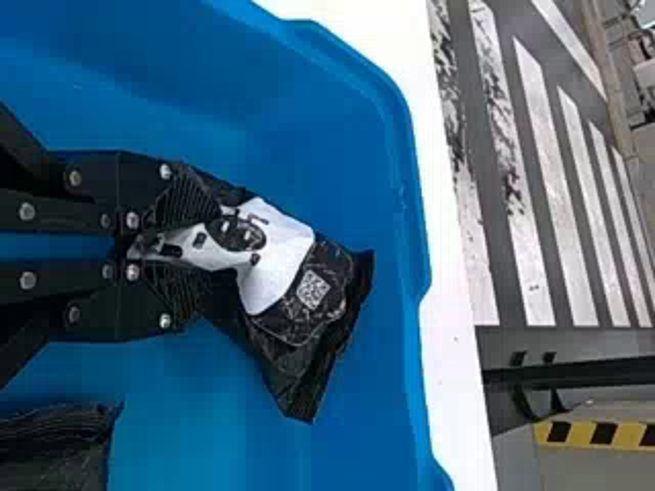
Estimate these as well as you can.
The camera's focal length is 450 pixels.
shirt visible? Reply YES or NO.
NO.
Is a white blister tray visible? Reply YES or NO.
NO.
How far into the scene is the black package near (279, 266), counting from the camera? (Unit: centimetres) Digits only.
17.9
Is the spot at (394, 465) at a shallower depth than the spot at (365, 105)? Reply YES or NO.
YES.
